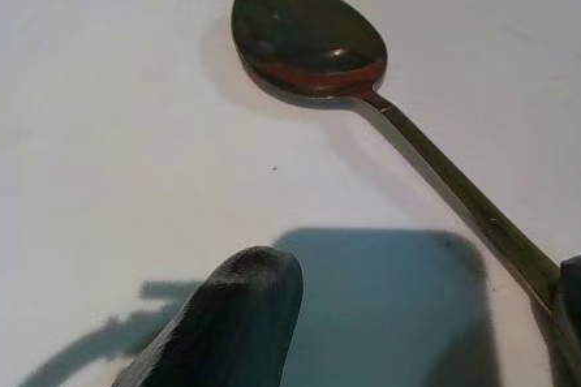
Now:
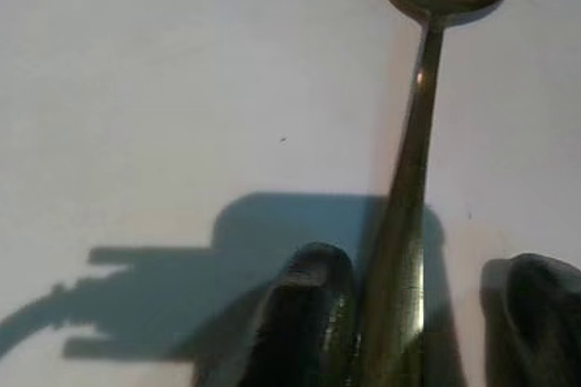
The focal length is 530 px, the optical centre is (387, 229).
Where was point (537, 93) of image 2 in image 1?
[507, 136]
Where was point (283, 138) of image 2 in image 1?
[271, 178]
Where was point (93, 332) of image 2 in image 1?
moved
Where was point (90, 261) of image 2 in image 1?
moved
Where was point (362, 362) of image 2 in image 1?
moved
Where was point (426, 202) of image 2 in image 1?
moved
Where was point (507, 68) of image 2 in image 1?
[480, 114]
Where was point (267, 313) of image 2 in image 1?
on the gripper
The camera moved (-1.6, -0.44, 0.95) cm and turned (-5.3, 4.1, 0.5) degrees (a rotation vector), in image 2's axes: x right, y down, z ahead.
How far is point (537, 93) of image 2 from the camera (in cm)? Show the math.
Same point in image 1: (507, 136)
Lens distortion: small
Corrected for the turn = (507, 136) rotated by (5.3, -4.1, -0.5) degrees = (469, 85)
Parallax in x = 469 − 537 = -68 px
Pixels from centre = 469 − 387 = 82 px
Depth = (focal length × move right − pixels from centre × move ahead) ÷ parallax = (530 × (-1.6) − 82 × 0.95) ÷ (-68) = (-848 − 77.9) ÷ (-68) = -925.9 ÷ (-68) = 13.6 cm
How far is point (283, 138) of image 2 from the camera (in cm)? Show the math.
Same point in image 1: (271, 178)
Lens distortion: small
Corrected for the turn = (271, 178) rotated by (5.3, -4.1, -0.5) degrees = (228, 128)
Parallax in x = 228 − 283 = -55 px
Pixels from centre = 228 − 387 = -159 px
Depth = (focal length × move right − pixels from centre × move ahead) ÷ parallax = (530 × (-1.6) − (-159) × 0.95) ÷ (-55) = (-848 − (-151.05)) ÷ (-55) = -696.95 ÷ (-55) = 12.7 cm
